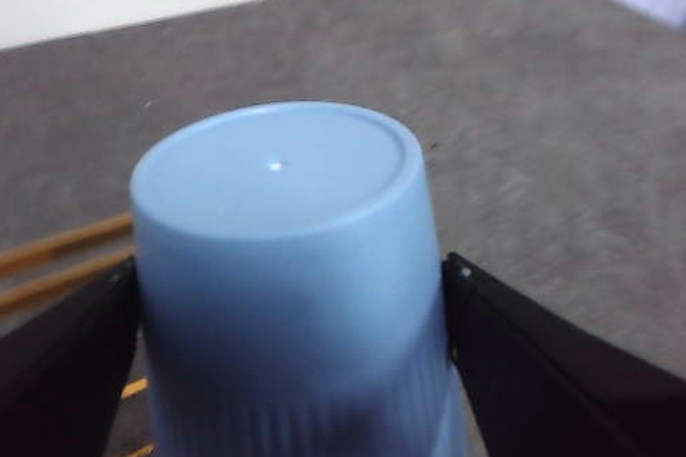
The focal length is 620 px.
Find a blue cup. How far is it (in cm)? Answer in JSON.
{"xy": [289, 263], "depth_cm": 9.7}
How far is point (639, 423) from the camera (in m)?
0.07
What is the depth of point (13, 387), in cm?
8.2
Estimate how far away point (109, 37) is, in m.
0.63
